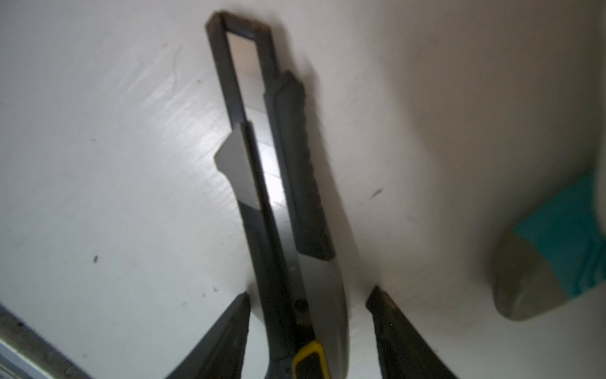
Input: which is deeper point (253, 152) or point (555, 344)
Output: point (555, 344)
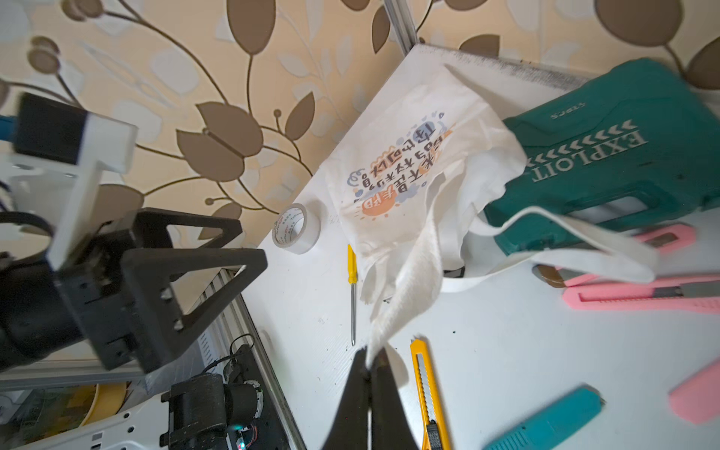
Input: which is deeper point (308, 76) or point (643, 16)
Output: point (308, 76)
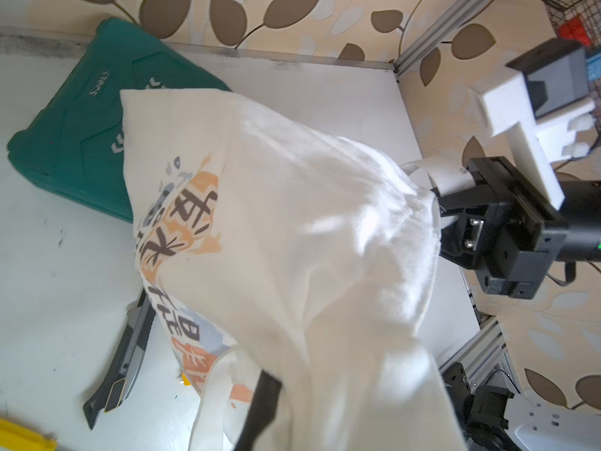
Input: which is deeper point (360, 124) or point (36, 125)
Output: point (360, 124)
